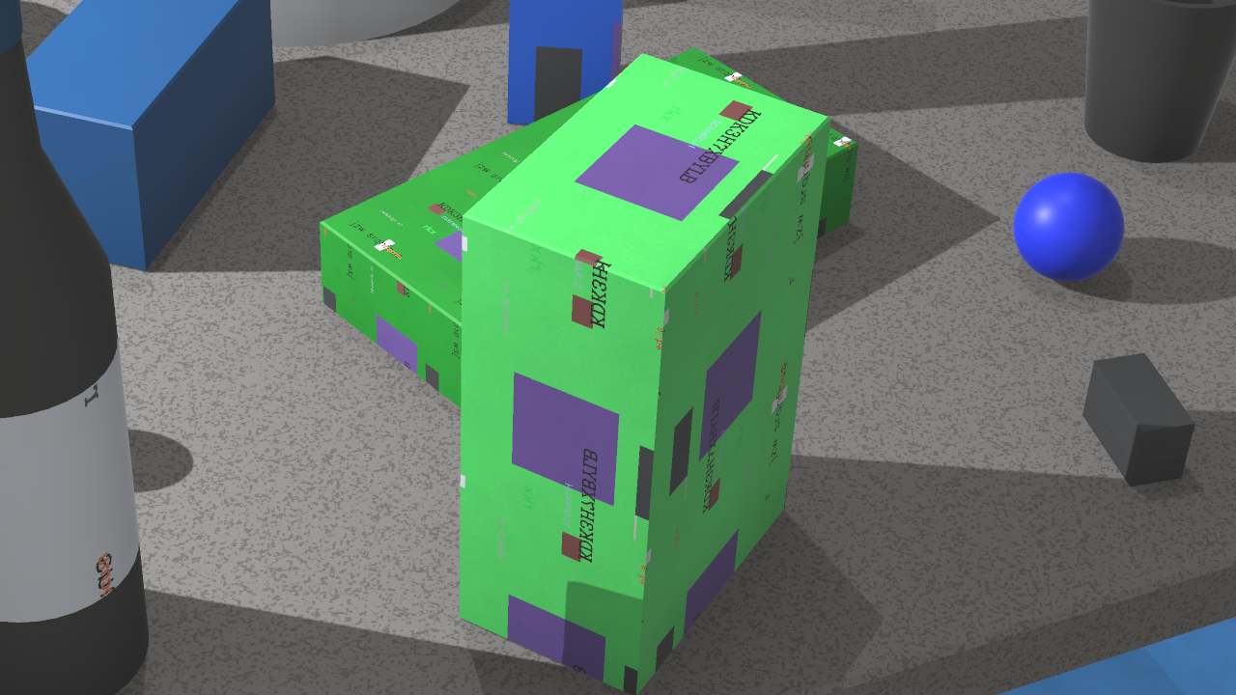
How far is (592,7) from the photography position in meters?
0.93

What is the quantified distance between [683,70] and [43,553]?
228 millimetres

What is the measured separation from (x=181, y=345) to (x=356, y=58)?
19.5 centimetres

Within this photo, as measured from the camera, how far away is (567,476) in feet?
2.27

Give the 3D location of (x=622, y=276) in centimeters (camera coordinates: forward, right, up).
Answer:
(63.8, 0.1, 1.8)

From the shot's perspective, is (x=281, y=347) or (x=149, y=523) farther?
(x=281, y=347)

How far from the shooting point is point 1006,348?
0.87m

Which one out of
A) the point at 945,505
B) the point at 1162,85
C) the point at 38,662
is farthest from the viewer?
the point at 1162,85

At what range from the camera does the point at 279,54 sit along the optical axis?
99.7 centimetres

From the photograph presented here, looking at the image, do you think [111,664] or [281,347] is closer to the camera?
[111,664]

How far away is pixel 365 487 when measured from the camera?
2.609 feet

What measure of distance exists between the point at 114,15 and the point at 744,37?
0.883 ft

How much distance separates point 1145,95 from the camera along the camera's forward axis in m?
0.94

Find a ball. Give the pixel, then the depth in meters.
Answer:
[1069, 227], 0.873 meters

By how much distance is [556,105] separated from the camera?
3.142 ft

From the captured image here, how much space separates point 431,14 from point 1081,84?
27.1cm

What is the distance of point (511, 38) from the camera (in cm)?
93.9

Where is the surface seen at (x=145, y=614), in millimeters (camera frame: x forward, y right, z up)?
(728, -141, -79)
